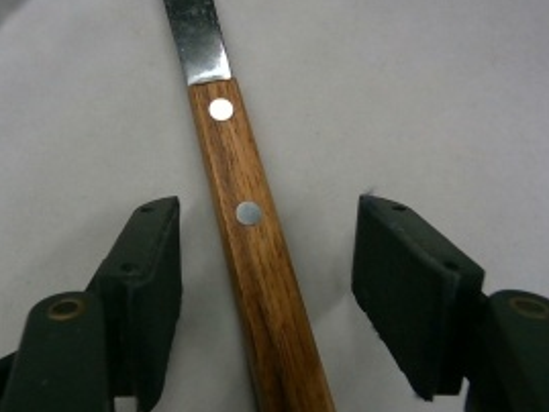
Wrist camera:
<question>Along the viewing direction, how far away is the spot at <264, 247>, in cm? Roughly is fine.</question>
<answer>Maybe 10 centimeters.</answer>
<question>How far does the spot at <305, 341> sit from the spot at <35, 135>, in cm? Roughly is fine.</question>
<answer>I'd say 9 centimeters.</answer>
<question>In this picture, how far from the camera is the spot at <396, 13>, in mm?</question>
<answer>About 140 millimeters.</answer>
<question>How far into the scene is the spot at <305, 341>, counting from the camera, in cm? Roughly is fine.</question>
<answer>It's about 10 centimeters away.</answer>
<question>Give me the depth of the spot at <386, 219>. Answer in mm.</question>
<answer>85 millimeters.</answer>
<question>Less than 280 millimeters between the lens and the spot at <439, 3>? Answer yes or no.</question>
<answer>Yes.</answer>
